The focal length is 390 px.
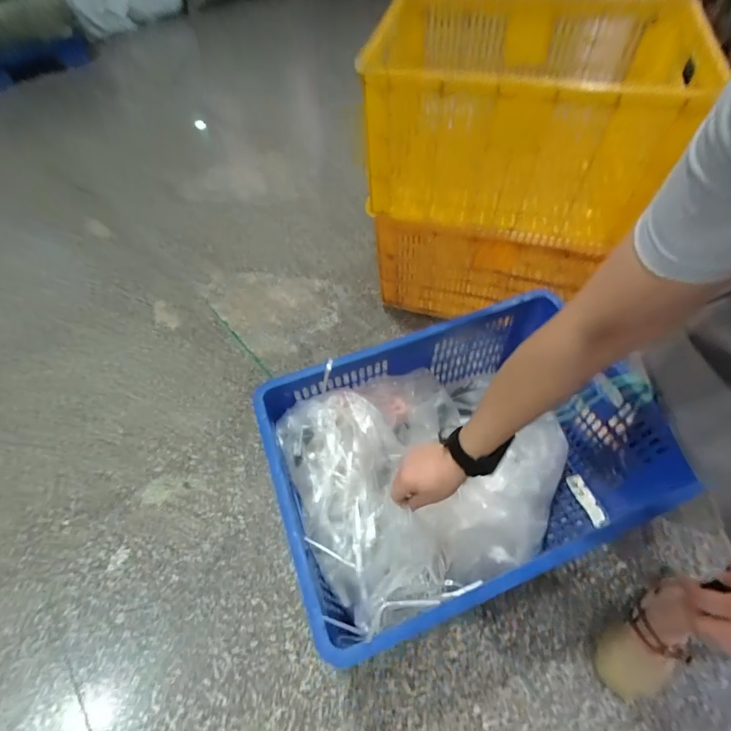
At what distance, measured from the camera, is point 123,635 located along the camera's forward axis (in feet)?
2.415

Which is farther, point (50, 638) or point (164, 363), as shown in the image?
point (164, 363)

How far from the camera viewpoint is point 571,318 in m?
0.353

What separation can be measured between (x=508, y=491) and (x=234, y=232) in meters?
1.255

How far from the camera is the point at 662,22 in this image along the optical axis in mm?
805

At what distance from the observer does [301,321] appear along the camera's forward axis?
3.773 ft

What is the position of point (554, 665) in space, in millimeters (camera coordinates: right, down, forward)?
(325, 515, 674)

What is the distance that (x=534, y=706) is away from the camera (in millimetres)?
645

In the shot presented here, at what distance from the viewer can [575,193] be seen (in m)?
0.729

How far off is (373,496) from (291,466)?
6.04 inches

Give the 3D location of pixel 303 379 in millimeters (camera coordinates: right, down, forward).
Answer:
(-107, 25, 686)

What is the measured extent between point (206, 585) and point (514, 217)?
981 mm

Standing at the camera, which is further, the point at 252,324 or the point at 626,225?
the point at 252,324

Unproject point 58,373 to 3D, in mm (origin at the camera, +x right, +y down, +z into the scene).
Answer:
(-872, 23, 1117)

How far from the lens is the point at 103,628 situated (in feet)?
2.445

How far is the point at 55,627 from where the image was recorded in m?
0.749

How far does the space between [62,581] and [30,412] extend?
1.600 ft

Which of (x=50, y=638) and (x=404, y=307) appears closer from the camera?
(x=50, y=638)

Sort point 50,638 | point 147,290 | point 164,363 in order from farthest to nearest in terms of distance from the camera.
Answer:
point 147,290
point 164,363
point 50,638

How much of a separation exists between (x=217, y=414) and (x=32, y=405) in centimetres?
52.8

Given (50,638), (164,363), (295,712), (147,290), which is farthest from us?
(147,290)

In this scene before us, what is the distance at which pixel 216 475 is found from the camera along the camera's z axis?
0.911m

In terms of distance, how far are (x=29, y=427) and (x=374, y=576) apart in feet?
3.323
